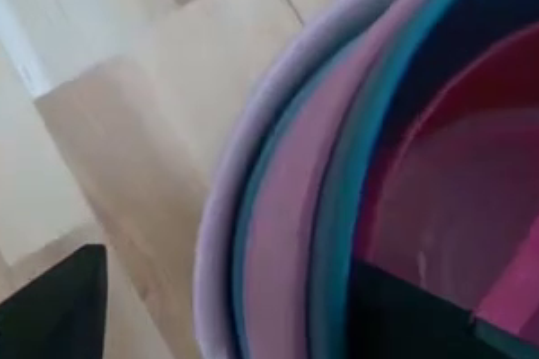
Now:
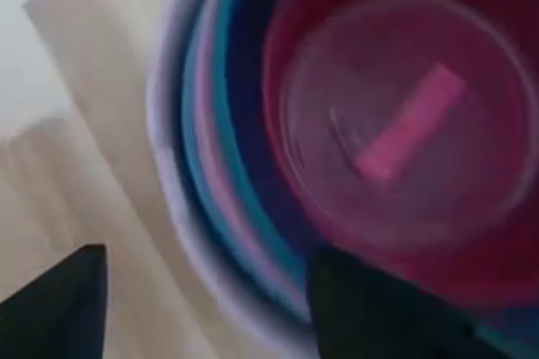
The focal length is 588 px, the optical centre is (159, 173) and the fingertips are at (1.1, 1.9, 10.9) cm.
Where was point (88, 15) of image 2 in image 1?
[110, 115]
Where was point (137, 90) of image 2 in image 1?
[169, 207]
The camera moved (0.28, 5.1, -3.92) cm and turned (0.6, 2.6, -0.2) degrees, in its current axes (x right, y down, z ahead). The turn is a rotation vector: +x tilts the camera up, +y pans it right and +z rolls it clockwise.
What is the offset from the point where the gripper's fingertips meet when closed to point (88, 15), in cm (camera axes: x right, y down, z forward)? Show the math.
In image 1: (110, 115)
Lens distortion: small
Without the rotation = (110, 115) rotated by (-0.6, -2.6, 0.2) degrees = (83, 121)
Parallax in y = 121 - 15 = 106 px
Pixels from centre = 121 - 173 = -52 px
Depth = (focal length * move down - pixels from centre * move ahead) / parallax = (588 * 5.1 - (-52) * (-3.92)) / 106 = (2998.8 - 203.84) / 106 = 2794.96 / 106 = 26.4 cm
Right of the camera = (x - centre x) * depth / focal length = (88 - 159) * 26.4 / 588 = -3.2 cm
Down from the camera = (y - centre y) * depth / focal length = (15 - 173) * 26.4 / 588 = -7.1 cm
Offset = (right, down, depth) - fingertips = (-3.2, -7.1, 26.4) - (1.1, 1.9, 10.9) = (-4.3, -9.0, 15.5) cm
If I closed now, would that point be between the fingertips? no
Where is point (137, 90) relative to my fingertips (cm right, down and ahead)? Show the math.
In image 1: (169, 207)
Lens distortion: small
Without the rotation = (169, 207) rotated by (-0.6, -2.6, 0.2) degrees = (142, 213)
Parallax in y = 213 - 90 = 123 px
Pixels from centre = 213 - 173 = 40 px
Depth = (focal length * move down - pixels from centre * move ahead) / parallax = (588 * 5.1 - 40 * (-3.92)) / 123 = (2998.8 - (-156.8)) / 123 = 3155.6 / 123 = 25.7 cm
Right of the camera = (x - centre x) * depth / focal length = (137 - 159) * 25.7 / 588 = -1.0 cm
Down from the camera = (y - centre y) * depth / focal length = (90 - 173) * 25.7 / 588 = -3.6 cm
Offset = (right, down, depth) - fingertips = (-1.0, -3.6, 25.7) - (1.1, 1.9, 10.9) = (-2.1, -5.5, 14.8) cm
If I closed now, would that point be between the fingertips? no
